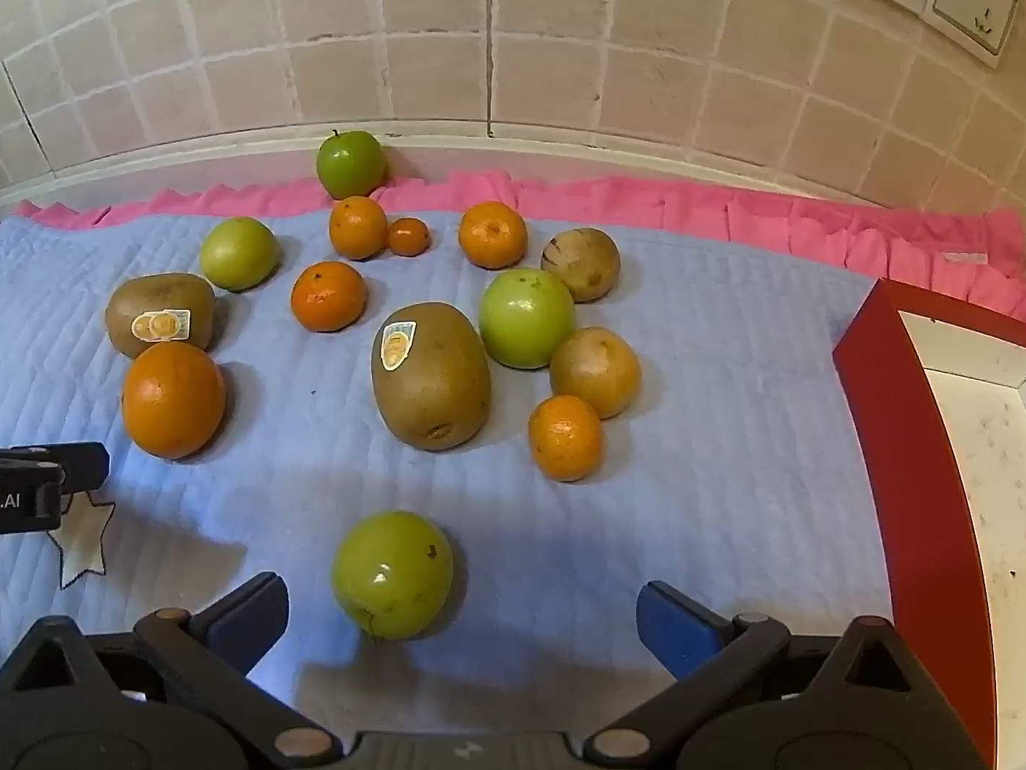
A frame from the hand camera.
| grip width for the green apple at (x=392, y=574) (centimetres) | 4.5 |
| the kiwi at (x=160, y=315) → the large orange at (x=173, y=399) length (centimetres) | 6.2 |
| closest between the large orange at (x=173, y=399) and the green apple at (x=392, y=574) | green apple |
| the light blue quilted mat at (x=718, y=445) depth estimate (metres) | 0.252 |
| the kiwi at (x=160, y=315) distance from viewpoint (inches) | 9.9 |
